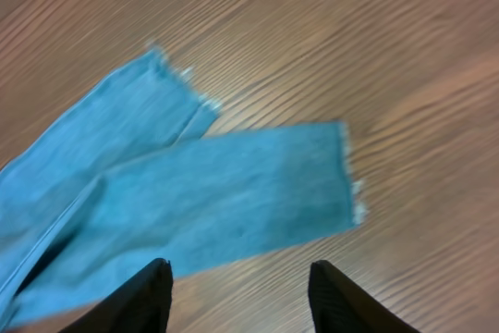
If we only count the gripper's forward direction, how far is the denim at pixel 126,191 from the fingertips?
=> 10.1 in.
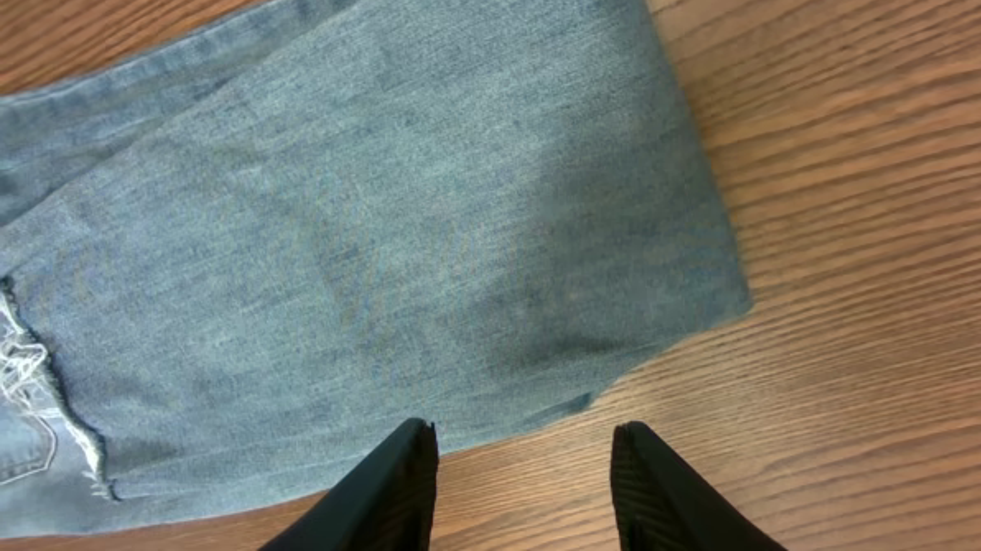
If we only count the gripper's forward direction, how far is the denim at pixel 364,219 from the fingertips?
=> 6.4 in.
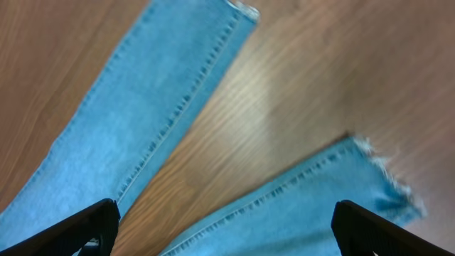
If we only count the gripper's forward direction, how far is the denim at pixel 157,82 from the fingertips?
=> 10.3 in.
